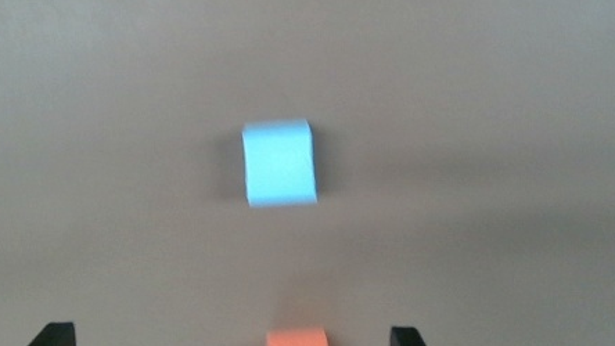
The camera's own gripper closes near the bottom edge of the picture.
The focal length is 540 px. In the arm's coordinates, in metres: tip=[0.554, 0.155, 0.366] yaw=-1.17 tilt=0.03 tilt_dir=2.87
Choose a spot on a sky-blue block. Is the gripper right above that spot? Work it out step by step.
Sky-blue block: at (280, 179)
Spot straight below the gripper: (264, 161)
Gap right in the picture ≈ 0.013 m
Gap up in the picture ≈ -0.016 m
Picture right, in the arm's axes = (cos(yaw), sin(yaw)) = (cos(-1.17), sin(-1.17)) = (0.390, -0.921)
Picture up, in the arm's axes = (-sin(yaw), cos(yaw)) = (0.921, 0.390)
Move = gap right × picture right + gap up × picture up = 0.013 × (0.390, -0.921) + (-0.016) × (0.921, 0.390) = (-0.010, -0.018) m
Target = tip + move = (0.554, 0.155) + (-0.010, -0.018) = (0.544, 0.137) m
Length of the move = √((-0.010)² + (-0.018)²) = 0.021 m
Lined up (within 0.02 m)? 0.021 ≥ 0.02, so no
